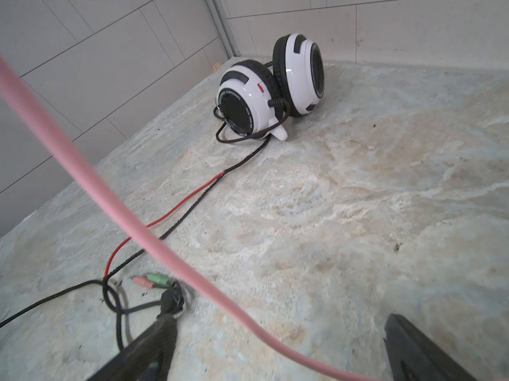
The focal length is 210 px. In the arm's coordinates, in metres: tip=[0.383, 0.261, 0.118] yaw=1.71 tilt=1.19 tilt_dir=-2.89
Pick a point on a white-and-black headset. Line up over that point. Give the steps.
White-and-black headset: at (257, 98)
Where the gripper would land: (313, 358)
Gap right in the image ~ -0.031 m
Gap up in the image ~ 0.258 m
Image right, in the arm's axes = (cos(yaw), sin(yaw)) = (cos(1.71), sin(1.71)) = (-0.139, 0.990)
Image up, in the arm's axes = (-sin(yaw), cos(yaw)) = (-0.990, -0.139)
Move = gap right * image right + gap up * image up = -0.031 * (-0.139, 0.990) + 0.258 * (-0.990, -0.139) = (-0.251, -0.067) m
Goal = tip + move = (0.383, 0.261) + (-0.251, -0.067) = (0.132, 0.194) m
Length of the move = sqrt((-0.251)**2 + (-0.067)**2) = 0.260 m
Lined up already (within 0.02 m)? 0.260 >= 0.02, so no
